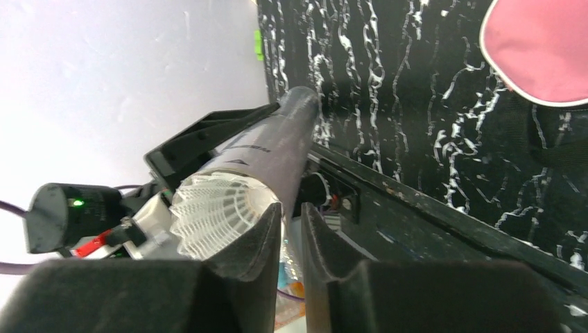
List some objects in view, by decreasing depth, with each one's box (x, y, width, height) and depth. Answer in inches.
- green object: [254, 30, 10, 31]; 27.6 in
- pink fabric pouch: [480, 0, 108, 108]; 8.0 in

